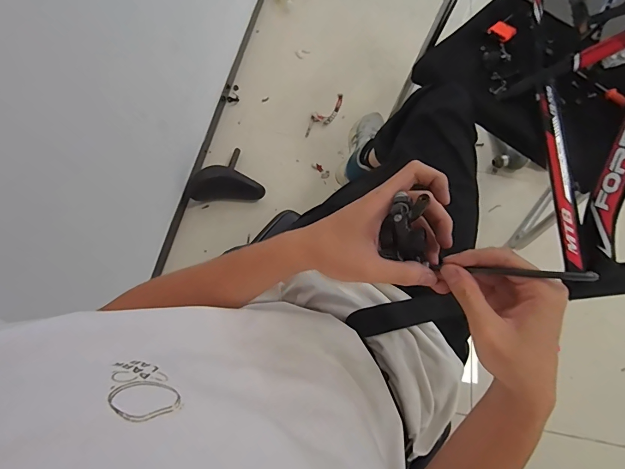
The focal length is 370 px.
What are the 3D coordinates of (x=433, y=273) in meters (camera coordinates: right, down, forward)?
(0.103, 0.033, 0.309)

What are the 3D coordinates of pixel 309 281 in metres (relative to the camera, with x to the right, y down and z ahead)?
(-0.004, 0.054, 0.420)

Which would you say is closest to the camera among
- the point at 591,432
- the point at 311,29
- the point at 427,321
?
the point at 427,321

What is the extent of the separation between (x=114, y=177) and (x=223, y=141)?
422 mm

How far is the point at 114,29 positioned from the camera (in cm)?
77.3

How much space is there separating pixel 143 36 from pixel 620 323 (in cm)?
154.6

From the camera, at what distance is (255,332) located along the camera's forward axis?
34.3 centimetres

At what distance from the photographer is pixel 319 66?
1.46 metres

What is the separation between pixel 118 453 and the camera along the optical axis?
0.20 metres

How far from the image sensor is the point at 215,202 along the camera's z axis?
1186mm

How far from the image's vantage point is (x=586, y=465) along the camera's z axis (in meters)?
0.90

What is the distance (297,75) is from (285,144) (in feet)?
1.10

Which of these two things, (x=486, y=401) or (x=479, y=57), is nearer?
(x=486, y=401)

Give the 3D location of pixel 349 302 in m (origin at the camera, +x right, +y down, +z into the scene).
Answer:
(0.041, 0.075, 0.405)

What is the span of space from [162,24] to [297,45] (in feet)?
2.15

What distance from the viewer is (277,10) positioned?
5.091ft

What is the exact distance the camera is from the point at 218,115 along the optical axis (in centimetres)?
128.9

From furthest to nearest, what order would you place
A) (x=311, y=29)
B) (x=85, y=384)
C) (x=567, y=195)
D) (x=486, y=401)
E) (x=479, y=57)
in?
(x=311, y=29) > (x=479, y=57) > (x=567, y=195) > (x=486, y=401) > (x=85, y=384)

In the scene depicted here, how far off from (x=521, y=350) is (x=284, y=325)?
0.20 meters

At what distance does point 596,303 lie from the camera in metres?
1.12

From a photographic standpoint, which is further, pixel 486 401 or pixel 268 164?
pixel 268 164

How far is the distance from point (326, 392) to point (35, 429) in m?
0.21

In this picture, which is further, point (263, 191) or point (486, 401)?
point (263, 191)
